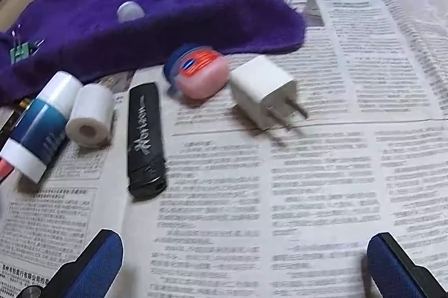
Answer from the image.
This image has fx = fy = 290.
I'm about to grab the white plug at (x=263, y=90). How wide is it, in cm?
3cm

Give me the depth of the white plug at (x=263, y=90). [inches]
6in

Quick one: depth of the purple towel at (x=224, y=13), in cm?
18cm

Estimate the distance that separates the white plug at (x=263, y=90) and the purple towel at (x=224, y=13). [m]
0.08m

